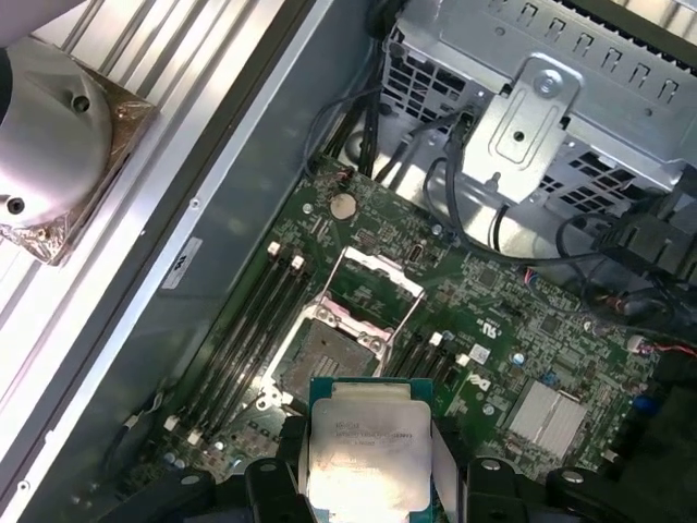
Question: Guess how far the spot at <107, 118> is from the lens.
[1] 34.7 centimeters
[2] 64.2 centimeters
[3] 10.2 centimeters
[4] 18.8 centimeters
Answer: [1]

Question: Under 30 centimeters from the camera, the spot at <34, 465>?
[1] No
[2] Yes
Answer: [2]

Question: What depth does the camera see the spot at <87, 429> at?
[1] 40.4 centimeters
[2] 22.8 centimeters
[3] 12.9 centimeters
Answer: [2]

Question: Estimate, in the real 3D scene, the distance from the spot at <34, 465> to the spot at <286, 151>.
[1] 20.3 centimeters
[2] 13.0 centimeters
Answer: [1]

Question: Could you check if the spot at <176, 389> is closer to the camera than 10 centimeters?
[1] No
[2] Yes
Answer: [1]

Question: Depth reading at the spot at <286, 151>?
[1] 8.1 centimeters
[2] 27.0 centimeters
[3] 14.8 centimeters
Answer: [2]

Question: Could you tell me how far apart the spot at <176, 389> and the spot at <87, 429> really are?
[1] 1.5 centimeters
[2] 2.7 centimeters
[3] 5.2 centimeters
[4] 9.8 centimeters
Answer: [4]

